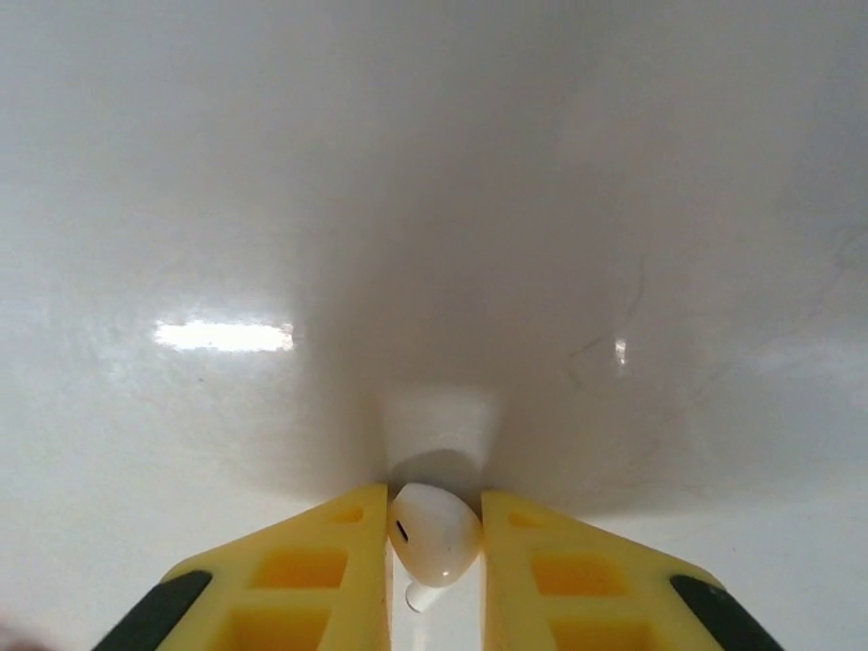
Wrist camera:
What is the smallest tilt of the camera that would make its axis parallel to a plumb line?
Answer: Around 32°.
